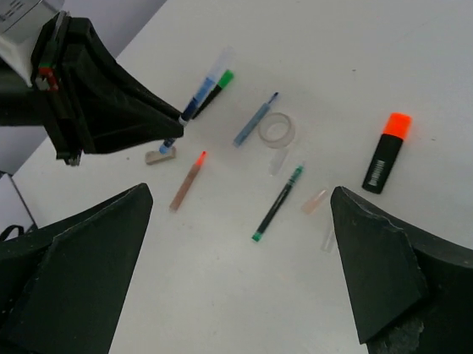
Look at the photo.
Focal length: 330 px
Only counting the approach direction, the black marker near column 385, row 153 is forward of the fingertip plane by 17.6 cm.
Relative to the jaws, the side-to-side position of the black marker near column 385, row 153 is 16.4 cm to the right.
